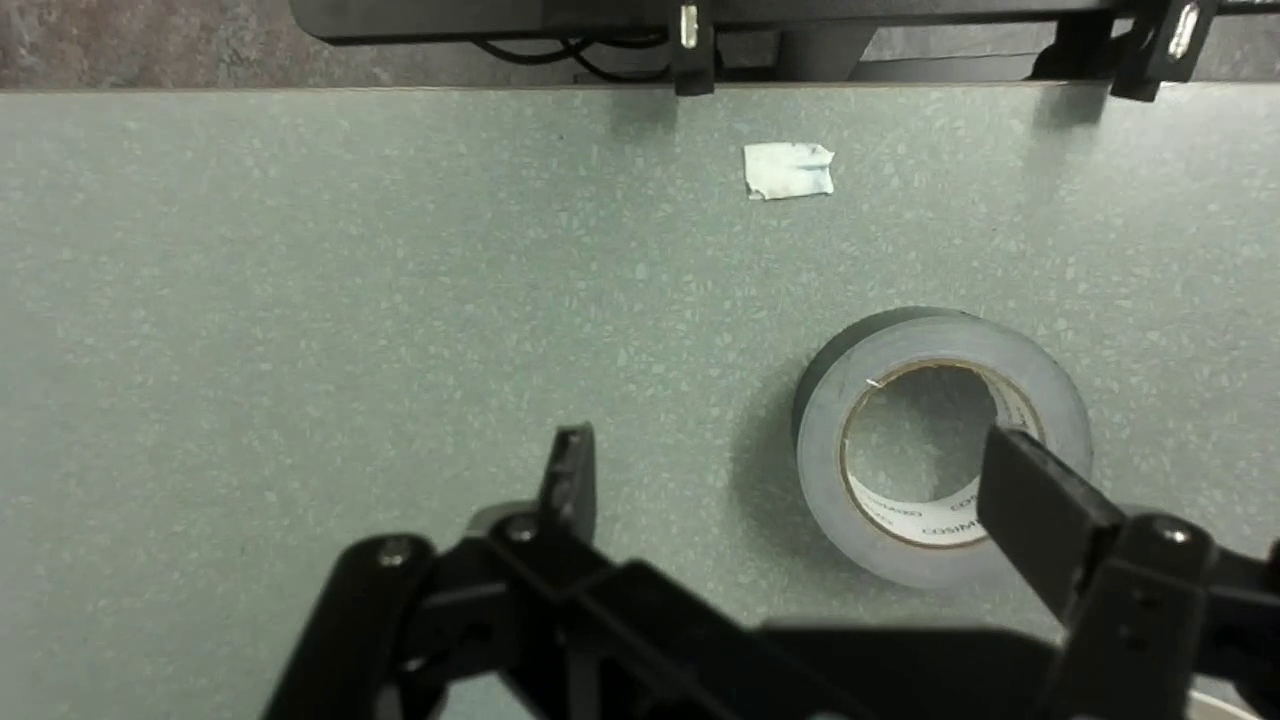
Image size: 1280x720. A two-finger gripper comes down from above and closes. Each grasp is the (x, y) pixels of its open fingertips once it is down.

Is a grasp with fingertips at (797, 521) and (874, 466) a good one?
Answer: Yes

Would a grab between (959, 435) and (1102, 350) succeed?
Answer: Yes

